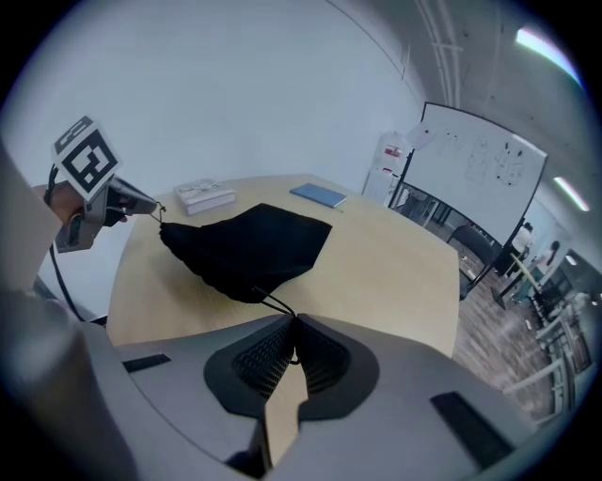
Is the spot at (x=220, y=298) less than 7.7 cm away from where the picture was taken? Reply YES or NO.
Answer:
NO
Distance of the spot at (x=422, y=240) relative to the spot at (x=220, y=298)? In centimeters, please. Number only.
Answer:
62.1
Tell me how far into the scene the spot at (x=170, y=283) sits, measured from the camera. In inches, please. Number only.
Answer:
7.5
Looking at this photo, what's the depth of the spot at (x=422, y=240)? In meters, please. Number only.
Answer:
0.417
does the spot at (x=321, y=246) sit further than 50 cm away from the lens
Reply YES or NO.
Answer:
NO
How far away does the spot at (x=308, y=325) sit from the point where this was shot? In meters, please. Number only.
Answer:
0.086
